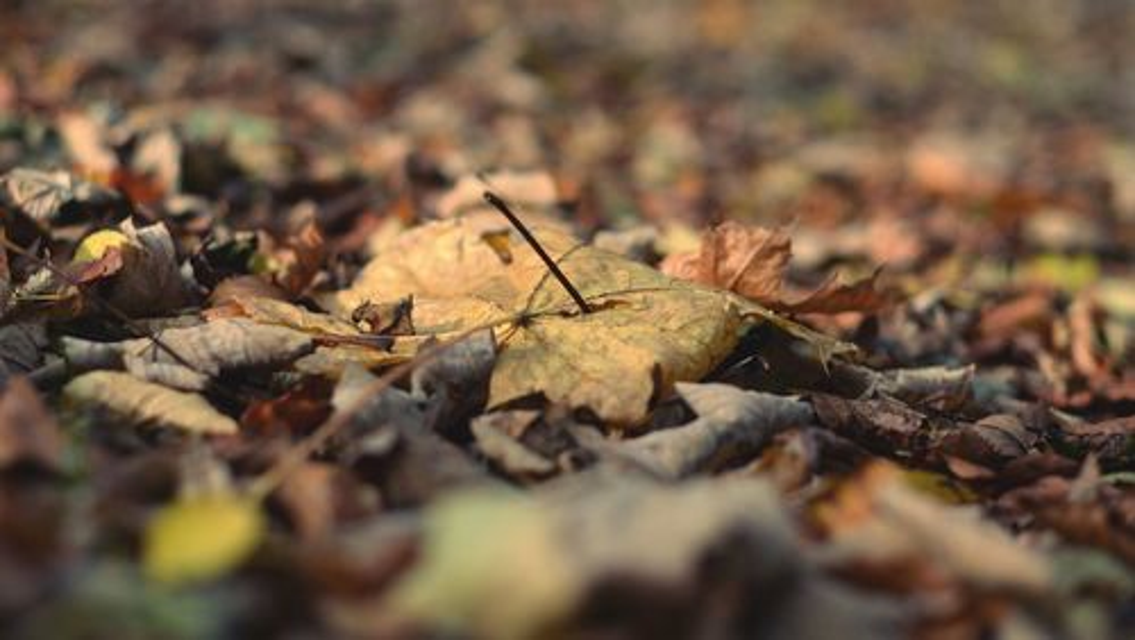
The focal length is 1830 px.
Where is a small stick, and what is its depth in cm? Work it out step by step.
Position in the image: (539, 250)
Edges: (489, 191), (589, 312)
Apparent size = sqrt((589 - 489)**2 + (312 - 191)**2) = 157 px
Real size ~ 4.8 cm
Distance from the camera = focal length * real size / apparent size = 1830 * 4.8 / 157 = 55.9 cm
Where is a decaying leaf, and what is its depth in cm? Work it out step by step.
Position in the image: (555, 332)
Edges: (373, 264), (718, 359)
Apparent size = sqrt((718 - 373)**2 + (359 - 264)**2) = 358 px
Real size ~ 11.6 cm
Distance from the camera = focal length * real size / apparent size = 1830 * 11.6 / 358 = 59.3 cm
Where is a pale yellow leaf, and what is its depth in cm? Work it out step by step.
Position in the image: (200, 539)
Edges: (144, 561), (259, 514)
Apparent size = sqrt((259 - 144)**2 + (561 - 514)**2) = 124 px
Real size ~ 3.0 cm
Distance from the camera = focal length * real size / apparent size = 1830 * 3.0 / 124 = 44.3 cm
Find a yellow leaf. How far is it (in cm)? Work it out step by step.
Position in the image: (148, 402)
Edges: (69, 382), (237, 427)
Apparent size = sqrt((237 - 69)**2 + (427 - 382)**2) = 174 px
Real size ~ 5.1 cm
Distance from the camera = focal length * real size / apparent size = 1830 * 5.1 / 174 = 53.6 cm
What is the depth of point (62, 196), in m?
0.69
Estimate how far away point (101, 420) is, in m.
0.52
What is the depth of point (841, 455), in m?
0.55
